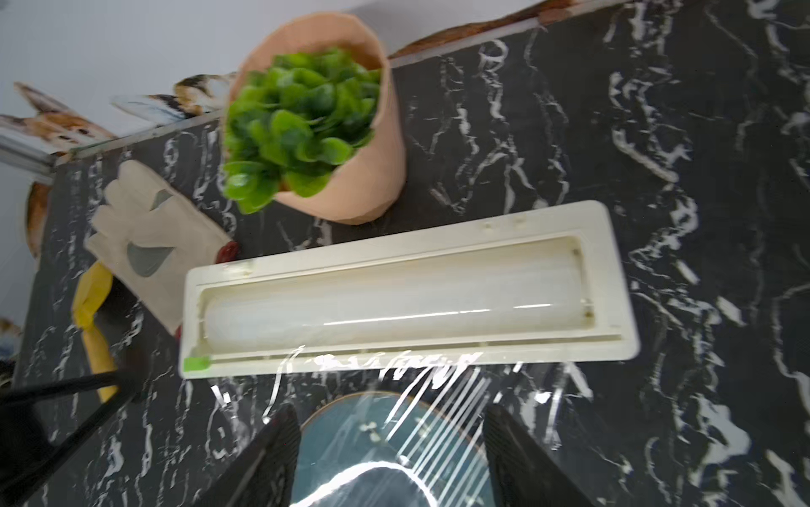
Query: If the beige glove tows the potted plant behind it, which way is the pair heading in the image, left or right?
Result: Left.
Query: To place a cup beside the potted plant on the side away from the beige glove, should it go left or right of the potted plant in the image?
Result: Right.
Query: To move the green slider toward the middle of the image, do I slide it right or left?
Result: Right.
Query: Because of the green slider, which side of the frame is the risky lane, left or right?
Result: Left.
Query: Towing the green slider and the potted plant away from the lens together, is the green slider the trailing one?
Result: No.
